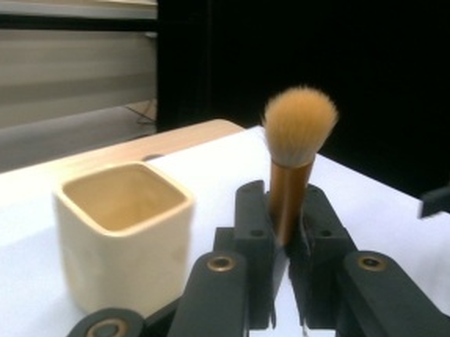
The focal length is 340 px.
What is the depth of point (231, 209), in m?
0.448
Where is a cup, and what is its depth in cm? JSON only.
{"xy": [123, 206], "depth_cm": 30.3}
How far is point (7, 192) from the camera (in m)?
0.424
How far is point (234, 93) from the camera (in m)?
1.458
